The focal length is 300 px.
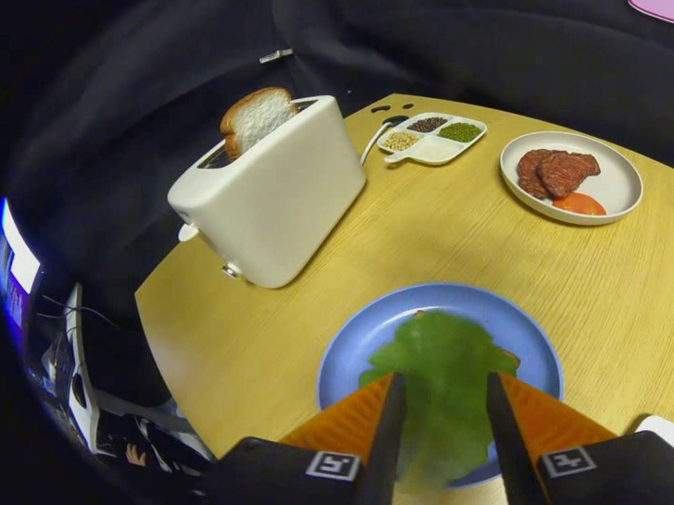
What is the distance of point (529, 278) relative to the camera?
0.851ft

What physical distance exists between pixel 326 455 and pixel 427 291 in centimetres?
20.7

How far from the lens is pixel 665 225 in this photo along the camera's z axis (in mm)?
205

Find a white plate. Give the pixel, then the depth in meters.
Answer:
[624,185], 0.256 meters

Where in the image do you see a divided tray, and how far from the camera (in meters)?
(431, 139), 0.456 meters

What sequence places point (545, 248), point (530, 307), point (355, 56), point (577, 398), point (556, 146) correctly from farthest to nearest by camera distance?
point (355, 56)
point (556, 146)
point (545, 248)
point (530, 307)
point (577, 398)

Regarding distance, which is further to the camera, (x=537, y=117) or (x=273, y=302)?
(x=537, y=117)

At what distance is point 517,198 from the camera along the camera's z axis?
33.0 cm

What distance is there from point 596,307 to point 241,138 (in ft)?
1.391

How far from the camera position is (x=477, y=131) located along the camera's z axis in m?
0.430

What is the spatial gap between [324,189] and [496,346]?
0.274 m

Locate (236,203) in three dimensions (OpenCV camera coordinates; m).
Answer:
(-0.100, -0.053, 0.279)

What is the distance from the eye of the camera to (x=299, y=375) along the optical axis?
292mm

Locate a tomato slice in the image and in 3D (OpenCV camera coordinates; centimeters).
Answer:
[580, 204], at (27.8, -7.1, 26.9)

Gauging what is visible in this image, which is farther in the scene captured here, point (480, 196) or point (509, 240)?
point (480, 196)

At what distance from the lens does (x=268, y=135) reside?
0.292 m

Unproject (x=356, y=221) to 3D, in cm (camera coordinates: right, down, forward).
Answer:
(2.5, -4.7, 40.4)

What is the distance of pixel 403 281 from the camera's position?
316mm

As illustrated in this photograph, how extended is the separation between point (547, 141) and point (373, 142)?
0.993ft

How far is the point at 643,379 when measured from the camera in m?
0.140
